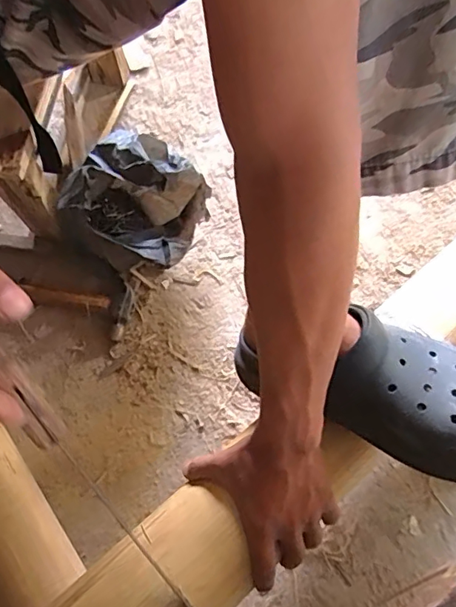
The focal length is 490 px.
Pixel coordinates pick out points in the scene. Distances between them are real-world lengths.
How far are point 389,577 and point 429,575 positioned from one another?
0.046m

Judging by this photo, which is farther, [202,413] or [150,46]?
[150,46]

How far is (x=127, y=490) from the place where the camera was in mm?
619

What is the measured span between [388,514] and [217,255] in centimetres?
41.4

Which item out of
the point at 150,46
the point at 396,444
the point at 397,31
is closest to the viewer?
the point at 397,31

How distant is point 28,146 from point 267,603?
1.952 feet

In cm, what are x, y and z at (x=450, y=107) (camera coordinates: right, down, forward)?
(13.5, -11.9, 29.4)

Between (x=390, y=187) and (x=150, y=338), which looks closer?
(x=390, y=187)

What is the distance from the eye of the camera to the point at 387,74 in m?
0.290

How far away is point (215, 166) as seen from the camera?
74.7 cm

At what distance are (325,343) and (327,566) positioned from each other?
405 millimetres

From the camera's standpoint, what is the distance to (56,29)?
0.389 metres

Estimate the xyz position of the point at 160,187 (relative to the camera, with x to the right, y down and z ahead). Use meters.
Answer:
(-0.078, -0.134, 0.561)

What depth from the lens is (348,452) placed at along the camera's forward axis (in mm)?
482

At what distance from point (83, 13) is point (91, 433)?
48.1cm

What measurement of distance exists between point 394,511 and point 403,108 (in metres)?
0.510

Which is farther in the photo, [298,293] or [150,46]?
[150,46]

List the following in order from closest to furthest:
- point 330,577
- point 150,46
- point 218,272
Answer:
point 330,577 → point 218,272 → point 150,46

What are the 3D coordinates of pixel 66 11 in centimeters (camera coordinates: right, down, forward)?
(-12.4, -22.5, 37.3)

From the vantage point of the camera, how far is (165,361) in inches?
26.16

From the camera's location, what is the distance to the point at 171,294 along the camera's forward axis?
691 mm

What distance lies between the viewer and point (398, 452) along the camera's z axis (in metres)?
0.426

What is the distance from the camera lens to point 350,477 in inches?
19.73
